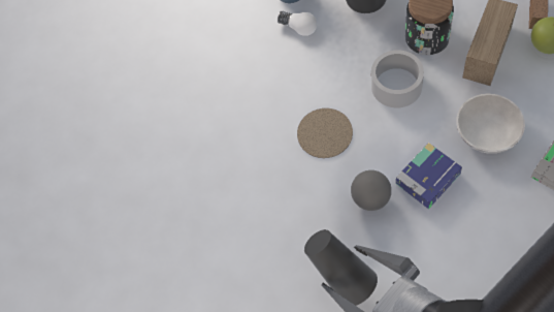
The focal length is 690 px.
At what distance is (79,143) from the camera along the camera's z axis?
1.289 meters

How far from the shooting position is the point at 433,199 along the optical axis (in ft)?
3.699

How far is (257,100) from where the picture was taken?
128.0 cm

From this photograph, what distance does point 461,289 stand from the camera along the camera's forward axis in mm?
1080

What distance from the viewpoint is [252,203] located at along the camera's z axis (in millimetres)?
1191

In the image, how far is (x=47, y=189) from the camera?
1254mm

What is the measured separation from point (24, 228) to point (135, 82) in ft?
1.100

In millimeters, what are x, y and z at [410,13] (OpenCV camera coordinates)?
(234, -250, 1210)

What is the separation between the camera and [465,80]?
124.3 centimetres

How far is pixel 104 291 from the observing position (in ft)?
3.790

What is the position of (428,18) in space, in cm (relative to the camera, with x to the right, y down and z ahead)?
(26.1, -23.7, 118.1)

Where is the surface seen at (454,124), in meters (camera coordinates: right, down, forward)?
(0.310, -0.055, 1.207)

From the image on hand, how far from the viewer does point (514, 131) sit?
117.2cm
